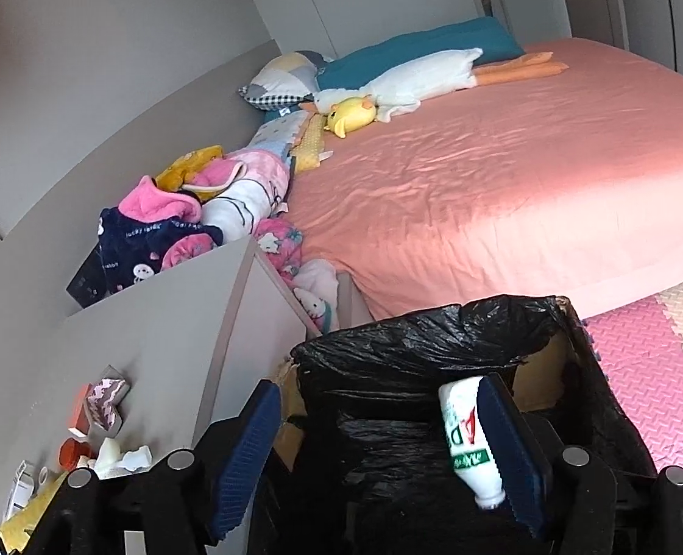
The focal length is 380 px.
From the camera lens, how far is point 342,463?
0.447 meters

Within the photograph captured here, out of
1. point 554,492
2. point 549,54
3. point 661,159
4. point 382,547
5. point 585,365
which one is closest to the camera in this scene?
point 554,492

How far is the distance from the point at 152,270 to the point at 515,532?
2.409 ft

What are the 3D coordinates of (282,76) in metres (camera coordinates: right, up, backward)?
(-0.321, 1.020, -1.699)

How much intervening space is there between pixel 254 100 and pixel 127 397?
66.62 inches

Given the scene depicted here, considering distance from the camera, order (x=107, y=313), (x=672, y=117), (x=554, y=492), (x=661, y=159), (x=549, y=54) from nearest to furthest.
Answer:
(x=554, y=492), (x=107, y=313), (x=661, y=159), (x=672, y=117), (x=549, y=54)

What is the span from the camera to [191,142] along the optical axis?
121.9 centimetres

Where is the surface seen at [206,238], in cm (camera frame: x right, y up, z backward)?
(-25.0, 7.3, -66.2)

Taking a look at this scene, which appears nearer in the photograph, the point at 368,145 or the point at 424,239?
the point at 424,239

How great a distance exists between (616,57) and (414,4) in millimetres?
1672

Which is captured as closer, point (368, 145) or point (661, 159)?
point (661, 159)

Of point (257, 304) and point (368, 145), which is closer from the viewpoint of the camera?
point (257, 304)

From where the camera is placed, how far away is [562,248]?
769 millimetres

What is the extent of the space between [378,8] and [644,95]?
2.120 m

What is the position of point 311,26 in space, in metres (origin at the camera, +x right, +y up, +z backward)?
(-0.276, 1.883, -2.356)

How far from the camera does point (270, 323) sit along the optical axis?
0.460 meters

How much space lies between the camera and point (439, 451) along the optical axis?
1.491 feet

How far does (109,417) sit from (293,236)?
0.636m

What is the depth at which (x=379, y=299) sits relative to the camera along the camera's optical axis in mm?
900

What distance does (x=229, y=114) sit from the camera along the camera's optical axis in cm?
153.8

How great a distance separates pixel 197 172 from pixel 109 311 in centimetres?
49.9

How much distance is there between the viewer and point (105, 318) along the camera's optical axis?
1.700ft

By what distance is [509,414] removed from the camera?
0.086m
